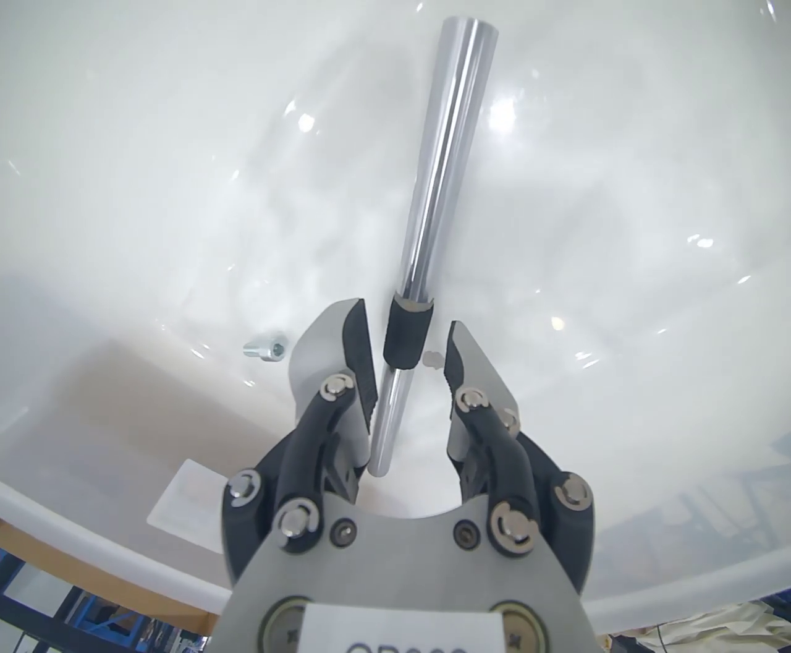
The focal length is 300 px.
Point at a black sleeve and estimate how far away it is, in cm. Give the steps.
Position in the image: (405, 345)
Endpoints: (387, 329), (425, 338)
Size in the image = sqrt((425 - 387)^2 + (338 - 329)^2) = 39 px
Physical size ≈ 1.8 cm
Distance from the camera = focal length * physical size / size in the image = 300 * 1.8 / 39 = 13.8 cm
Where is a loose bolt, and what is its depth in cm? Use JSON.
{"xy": [267, 348], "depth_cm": 16.2}
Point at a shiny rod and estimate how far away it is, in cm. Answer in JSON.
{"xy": [444, 161], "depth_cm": 10.5}
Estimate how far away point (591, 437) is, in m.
0.175
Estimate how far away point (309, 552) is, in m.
0.058
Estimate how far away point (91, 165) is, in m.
0.115
